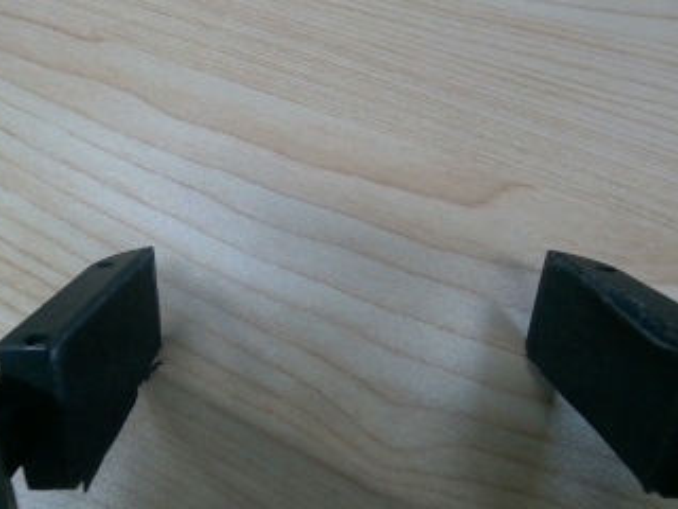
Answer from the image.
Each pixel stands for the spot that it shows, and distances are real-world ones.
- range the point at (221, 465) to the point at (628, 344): 8 cm
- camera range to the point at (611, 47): 16 cm
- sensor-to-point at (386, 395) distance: 10 cm
